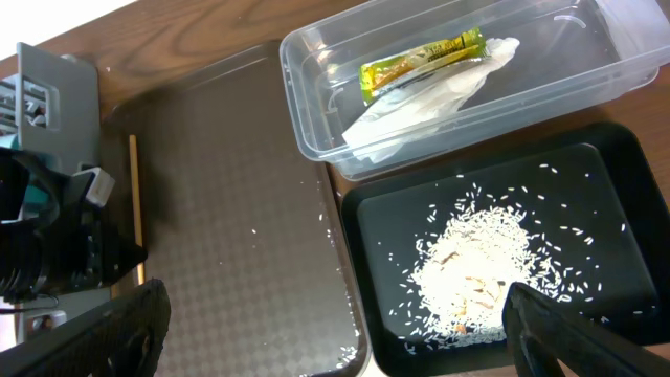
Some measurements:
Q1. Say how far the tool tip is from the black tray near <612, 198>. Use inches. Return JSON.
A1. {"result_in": 13.8}

